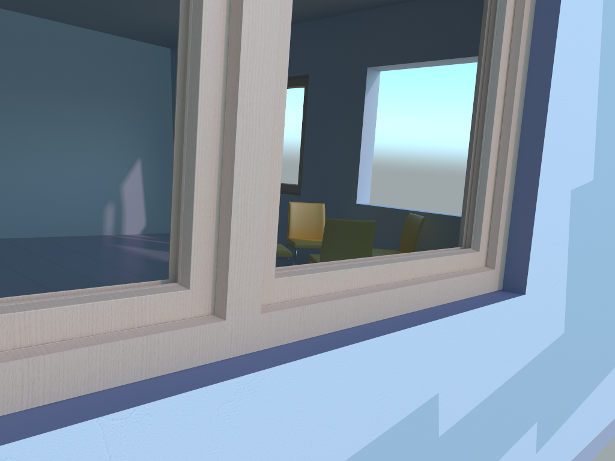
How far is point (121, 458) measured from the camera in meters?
0.64

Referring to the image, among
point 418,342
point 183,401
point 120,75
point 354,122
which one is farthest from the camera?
point 120,75

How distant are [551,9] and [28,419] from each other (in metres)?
1.47

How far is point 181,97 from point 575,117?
125 cm

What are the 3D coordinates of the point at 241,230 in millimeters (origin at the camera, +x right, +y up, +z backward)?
(-100, 0, -814)

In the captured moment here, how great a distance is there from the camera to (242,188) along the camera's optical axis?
31.6 inches

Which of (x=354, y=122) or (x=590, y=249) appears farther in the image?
(x=354, y=122)

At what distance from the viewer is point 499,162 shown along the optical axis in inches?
56.6

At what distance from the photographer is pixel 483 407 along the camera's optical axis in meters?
1.37

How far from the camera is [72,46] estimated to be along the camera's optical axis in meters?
6.34

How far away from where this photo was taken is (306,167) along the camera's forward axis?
5521 millimetres

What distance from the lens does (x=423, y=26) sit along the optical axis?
449cm

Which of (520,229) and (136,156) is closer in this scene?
(520,229)

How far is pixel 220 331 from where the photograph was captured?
0.81 m

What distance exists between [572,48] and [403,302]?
90 cm

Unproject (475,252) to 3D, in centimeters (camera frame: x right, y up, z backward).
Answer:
(45, -6, -142)

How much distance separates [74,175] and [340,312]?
611 centimetres

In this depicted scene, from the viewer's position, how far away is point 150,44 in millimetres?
7065

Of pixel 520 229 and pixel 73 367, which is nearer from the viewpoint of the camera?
pixel 73 367

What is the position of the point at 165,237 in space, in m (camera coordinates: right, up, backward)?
(-1.83, -0.09, -6.86)

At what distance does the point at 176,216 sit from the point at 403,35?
4.31 meters

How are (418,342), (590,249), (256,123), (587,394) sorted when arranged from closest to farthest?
(256,123) < (418,342) < (590,249) < (587,394)

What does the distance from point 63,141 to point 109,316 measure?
20.5ft
